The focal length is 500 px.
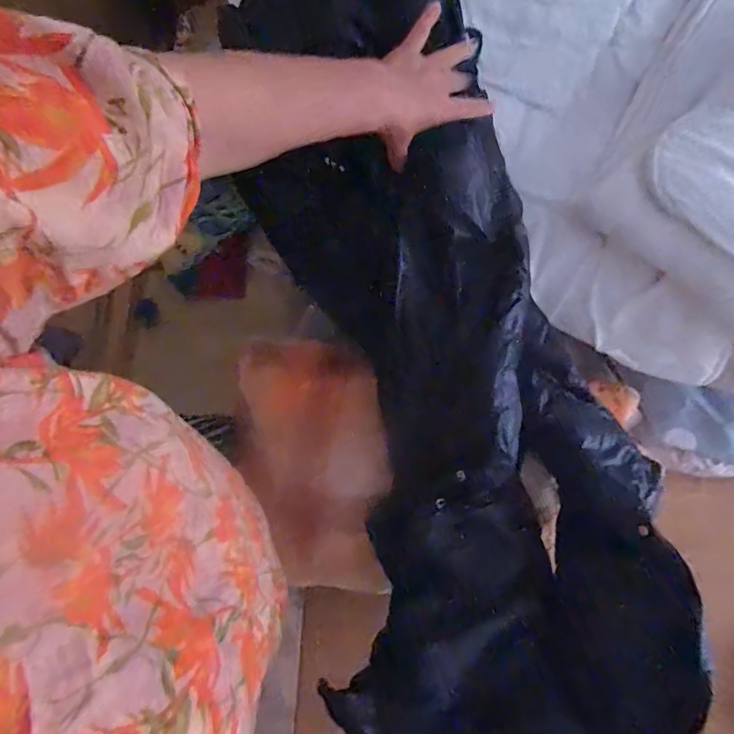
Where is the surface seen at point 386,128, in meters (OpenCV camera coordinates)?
(0.018, -0.217, 0.429)

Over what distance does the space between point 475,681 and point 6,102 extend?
1.767 feet

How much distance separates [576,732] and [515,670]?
6.2cm

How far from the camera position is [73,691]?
0.25m

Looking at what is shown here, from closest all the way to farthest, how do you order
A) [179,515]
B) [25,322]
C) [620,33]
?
[25,322], [179,515], [620,33]

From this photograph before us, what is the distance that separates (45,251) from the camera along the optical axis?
230 millimetres

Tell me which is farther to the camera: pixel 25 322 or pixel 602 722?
pixel 602 722

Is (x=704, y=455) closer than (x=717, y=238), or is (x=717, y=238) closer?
(x=717, y=238)

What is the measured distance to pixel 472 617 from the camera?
51.3cm

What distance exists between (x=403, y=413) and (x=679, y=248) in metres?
0.39

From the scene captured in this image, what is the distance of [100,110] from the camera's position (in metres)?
0.23

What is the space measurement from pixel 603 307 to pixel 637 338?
60mm

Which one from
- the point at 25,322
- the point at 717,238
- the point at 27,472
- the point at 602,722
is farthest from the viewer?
the point at 717,238

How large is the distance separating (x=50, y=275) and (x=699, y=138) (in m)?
0.65

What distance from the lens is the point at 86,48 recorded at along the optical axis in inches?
8.55

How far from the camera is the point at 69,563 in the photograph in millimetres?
261

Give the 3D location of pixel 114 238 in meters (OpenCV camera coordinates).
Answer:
(-0.125, -0.065, 0.247)

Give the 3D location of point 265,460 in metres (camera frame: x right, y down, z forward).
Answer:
(-0.130, 0.117, 0.669)

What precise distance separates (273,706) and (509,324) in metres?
0.66

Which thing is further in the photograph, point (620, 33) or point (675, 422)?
point (675, 422)

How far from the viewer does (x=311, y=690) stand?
2.588 feet

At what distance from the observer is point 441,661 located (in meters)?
0.49

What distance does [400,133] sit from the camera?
0.44 meters
